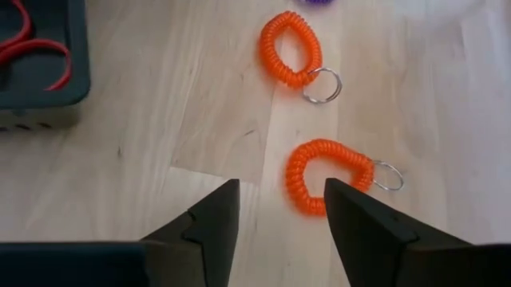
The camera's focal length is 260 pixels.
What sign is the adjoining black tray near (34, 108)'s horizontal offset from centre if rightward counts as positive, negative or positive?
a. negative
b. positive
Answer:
a
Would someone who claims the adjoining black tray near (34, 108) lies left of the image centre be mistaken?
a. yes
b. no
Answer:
b
